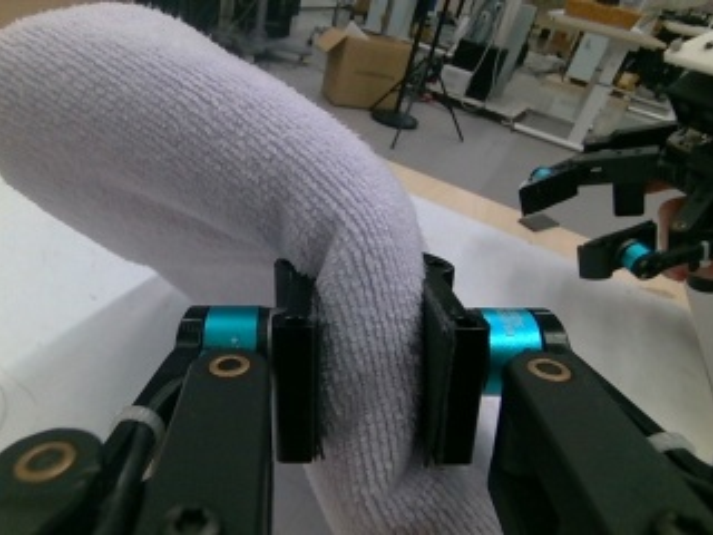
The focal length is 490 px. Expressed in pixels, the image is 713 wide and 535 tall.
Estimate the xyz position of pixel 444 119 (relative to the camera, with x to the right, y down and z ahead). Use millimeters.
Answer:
(521, -894, 2973)

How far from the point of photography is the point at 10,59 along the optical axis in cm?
8.0

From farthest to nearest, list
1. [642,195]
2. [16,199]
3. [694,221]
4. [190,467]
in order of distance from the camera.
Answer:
[642,195], [16,199], [694,221], [190,467]

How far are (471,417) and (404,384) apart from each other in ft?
0.039

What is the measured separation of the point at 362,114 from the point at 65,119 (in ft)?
9.066

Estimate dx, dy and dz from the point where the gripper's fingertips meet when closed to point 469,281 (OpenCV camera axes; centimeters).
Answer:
(7.7, 0.2, 22.4)

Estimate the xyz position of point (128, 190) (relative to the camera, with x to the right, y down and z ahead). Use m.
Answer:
(-0.045, -0.015, 0.091)

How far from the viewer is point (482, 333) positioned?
7.7 centimetres

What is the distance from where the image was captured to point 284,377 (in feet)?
0.255

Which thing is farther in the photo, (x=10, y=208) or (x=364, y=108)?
(x=364, y=108)

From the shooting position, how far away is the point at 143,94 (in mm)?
82

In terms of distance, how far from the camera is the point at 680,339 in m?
0.346

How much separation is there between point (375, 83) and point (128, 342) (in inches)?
107.01

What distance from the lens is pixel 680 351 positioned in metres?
0.335

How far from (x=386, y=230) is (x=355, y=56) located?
9.058 ft

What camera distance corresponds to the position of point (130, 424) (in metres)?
0.062

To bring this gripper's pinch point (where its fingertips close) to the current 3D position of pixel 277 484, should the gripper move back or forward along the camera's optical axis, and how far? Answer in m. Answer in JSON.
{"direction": "forward", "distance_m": 0.069}

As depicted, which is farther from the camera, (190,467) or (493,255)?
(493,255)

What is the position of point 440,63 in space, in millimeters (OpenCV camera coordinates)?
(511, -1269, 3060)

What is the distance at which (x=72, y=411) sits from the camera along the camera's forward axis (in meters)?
0.183

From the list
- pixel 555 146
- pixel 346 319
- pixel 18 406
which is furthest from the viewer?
pixel 555 146

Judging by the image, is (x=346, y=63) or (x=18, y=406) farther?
(x=346, y=63)

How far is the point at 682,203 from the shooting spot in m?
0.299

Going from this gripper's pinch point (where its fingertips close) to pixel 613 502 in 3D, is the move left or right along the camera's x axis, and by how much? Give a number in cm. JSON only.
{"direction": "right", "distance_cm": 2.7}

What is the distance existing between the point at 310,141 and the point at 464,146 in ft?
8.844

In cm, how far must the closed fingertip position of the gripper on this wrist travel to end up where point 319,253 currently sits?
3.0
